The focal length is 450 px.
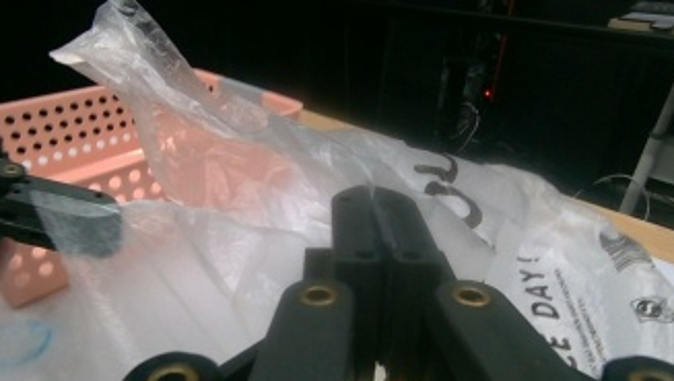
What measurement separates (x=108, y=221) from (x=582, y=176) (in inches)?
68.49

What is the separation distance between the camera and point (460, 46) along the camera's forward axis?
5.963 ft

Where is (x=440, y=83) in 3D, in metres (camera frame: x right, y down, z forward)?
(0.377, -0.391, 1.662)

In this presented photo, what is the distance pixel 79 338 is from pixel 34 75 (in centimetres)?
85.9

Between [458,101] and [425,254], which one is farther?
[458,101]

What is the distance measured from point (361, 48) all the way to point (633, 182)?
0.964 metres

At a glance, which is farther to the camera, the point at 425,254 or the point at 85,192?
the point at 85,192

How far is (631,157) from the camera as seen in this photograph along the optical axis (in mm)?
1457

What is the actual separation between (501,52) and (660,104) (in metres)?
0.634

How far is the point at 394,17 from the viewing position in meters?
1.201

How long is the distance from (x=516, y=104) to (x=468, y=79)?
213 mm

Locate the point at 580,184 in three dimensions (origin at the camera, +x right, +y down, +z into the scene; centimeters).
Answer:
(88.1, -2.2, 162.8)

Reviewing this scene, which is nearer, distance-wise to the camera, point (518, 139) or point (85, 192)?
point (85, 192)

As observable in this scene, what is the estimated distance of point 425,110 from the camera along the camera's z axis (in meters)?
1.674

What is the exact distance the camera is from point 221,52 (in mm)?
1306

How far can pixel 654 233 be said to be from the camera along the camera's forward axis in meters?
0.403

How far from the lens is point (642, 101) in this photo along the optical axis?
140.1 cm

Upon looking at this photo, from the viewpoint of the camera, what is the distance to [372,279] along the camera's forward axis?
81 millimetres

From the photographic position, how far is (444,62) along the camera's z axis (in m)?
1.639

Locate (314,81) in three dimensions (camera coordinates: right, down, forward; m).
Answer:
(-0.075, -0.358, 1.492)

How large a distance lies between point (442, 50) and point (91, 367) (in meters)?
1.562

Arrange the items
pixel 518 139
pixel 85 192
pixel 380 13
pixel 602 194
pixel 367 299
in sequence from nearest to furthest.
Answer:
pixel 367 299 < pixel 85 192 < pixel 380 13 < pixel 602 194 < pixel 518 139

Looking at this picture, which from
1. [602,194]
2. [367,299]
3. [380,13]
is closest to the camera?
[367,299]
